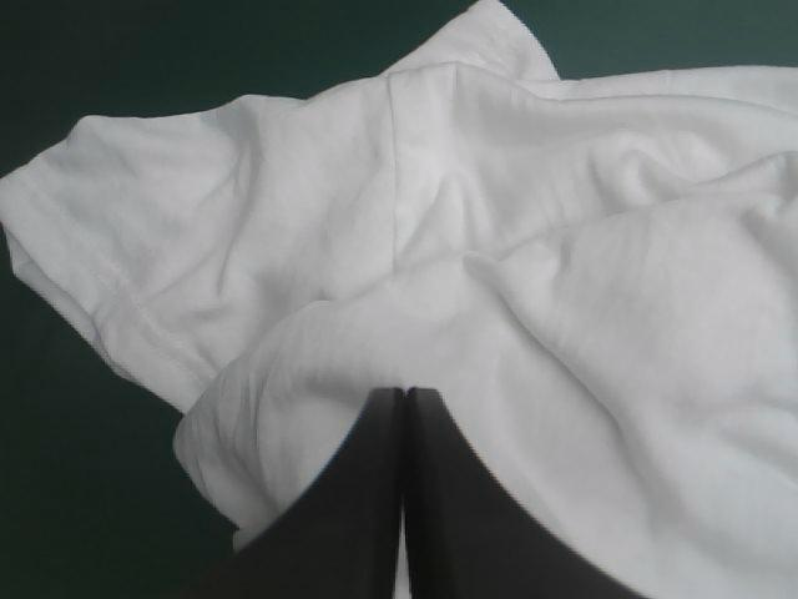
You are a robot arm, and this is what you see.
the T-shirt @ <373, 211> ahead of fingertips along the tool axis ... 9 cm.
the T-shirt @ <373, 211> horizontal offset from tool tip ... Left by 1 cm.
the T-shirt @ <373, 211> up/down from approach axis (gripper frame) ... Up by 2 cm.
